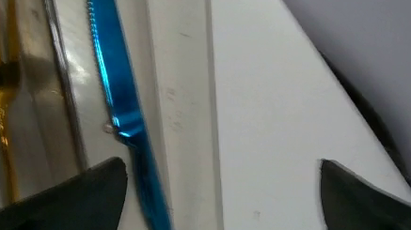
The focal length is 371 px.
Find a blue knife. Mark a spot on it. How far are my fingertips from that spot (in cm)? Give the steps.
Where the fingertips would meet: at (221, 167), depth ≈ 14.9 cm
Blue knife: at (124, 98), depth ≈ 23.2 cm
Ahead = object depth - fingertip depth = 23.2 - 14.9 = 8.3 cm
Right of the fingertips ≈ -6.4 cm
Down from the fingertips ≈ -3.3 cm
Distance = sqrt(ahead^2 + right^2 + down^2) = sqrt(8.3^2 + (-6.4)^2 + (-3.3)^2) = 11.0 cm
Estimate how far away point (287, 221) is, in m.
0.409
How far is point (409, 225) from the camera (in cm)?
8.0
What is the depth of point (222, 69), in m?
0.286
